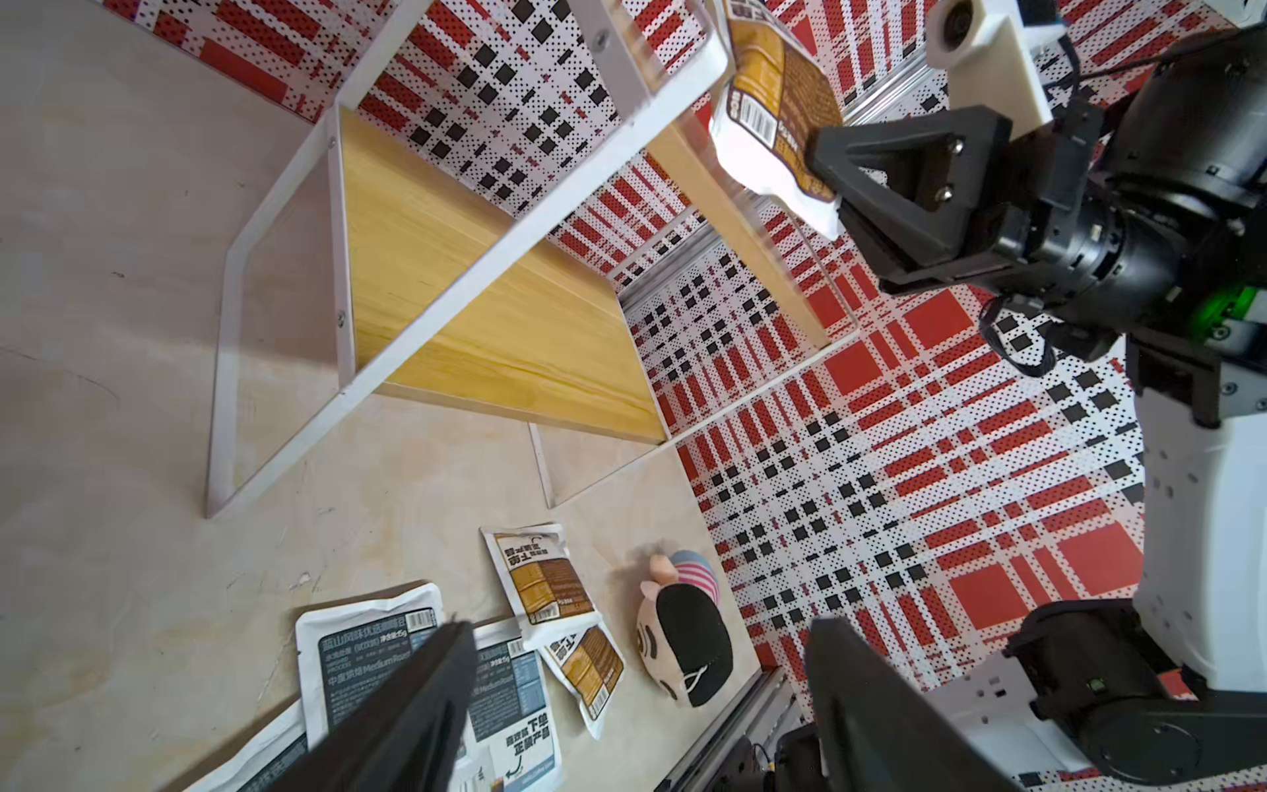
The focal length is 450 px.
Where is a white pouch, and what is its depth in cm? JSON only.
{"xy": [552, 606], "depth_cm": 38.8}
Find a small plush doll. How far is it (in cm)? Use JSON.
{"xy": [683, 639], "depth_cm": 46.5}
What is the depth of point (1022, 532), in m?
0.618
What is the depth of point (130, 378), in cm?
27.1
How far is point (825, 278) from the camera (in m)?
0.806
